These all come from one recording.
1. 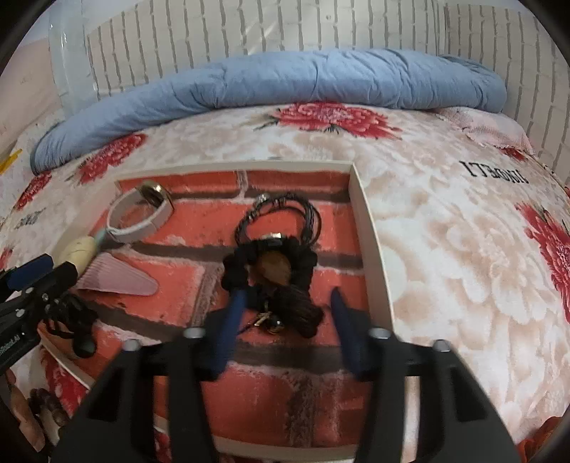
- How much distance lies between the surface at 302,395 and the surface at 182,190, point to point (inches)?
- It comes to 9.7 in.
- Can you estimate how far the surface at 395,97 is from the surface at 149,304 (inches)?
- It's about 27.0 in.
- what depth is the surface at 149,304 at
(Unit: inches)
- Maybe 5.7 in.
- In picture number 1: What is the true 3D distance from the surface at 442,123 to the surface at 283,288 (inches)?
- It comes to 26.0 in.
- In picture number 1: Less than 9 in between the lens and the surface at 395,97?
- no
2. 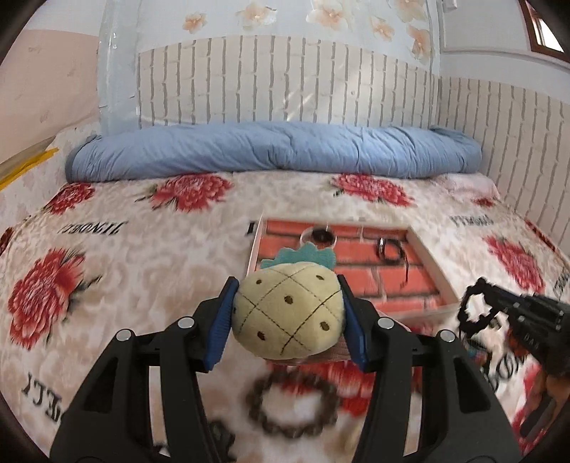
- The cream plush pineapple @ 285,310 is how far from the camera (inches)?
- The camera is 3.5 in from the cream plush pineapple @ 285,310.
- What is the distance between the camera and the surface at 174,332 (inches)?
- Maybe 2.6 in.
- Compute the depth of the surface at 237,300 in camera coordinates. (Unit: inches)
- That's 4.0 in.
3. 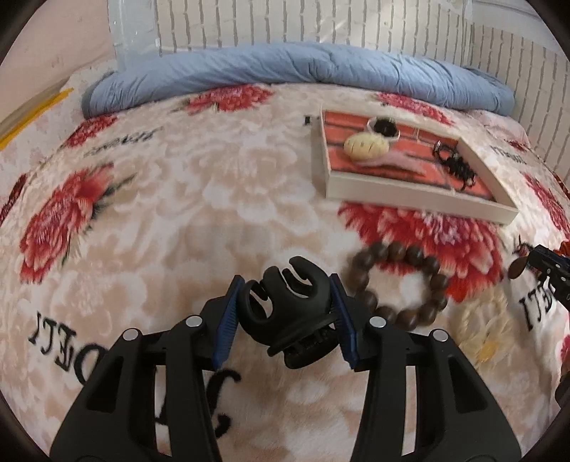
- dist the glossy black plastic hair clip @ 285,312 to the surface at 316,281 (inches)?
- About 0.8 in.
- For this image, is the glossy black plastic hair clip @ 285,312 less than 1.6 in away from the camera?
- no
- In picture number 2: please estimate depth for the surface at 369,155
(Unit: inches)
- 30.3 in or so.
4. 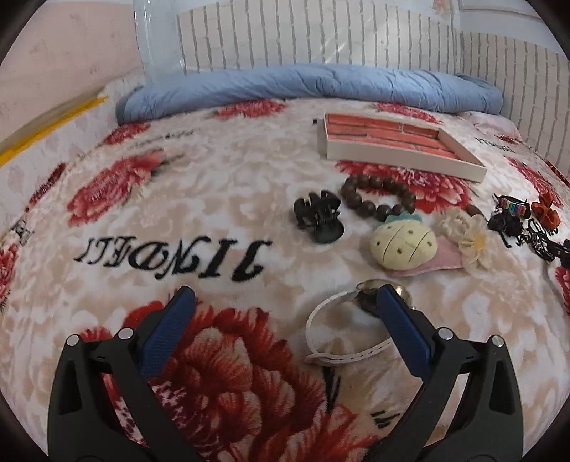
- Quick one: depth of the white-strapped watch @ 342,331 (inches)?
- It's roughly 5.7 in from the lens.
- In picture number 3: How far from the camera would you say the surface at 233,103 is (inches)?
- Its depth is about 18.9 in.
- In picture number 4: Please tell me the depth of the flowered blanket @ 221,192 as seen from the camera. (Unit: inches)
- 11.2 in.
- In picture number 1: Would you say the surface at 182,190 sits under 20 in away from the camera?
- yes
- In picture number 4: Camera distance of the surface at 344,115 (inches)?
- The surface at 344,115 sits about 19.3 in away.
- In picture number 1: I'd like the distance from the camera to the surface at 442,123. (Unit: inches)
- Its depth is about 17.9 in.
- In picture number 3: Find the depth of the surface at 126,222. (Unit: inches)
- Approximately 8.4 in.
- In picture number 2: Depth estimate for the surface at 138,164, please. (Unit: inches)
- I'd say 25.8 in.
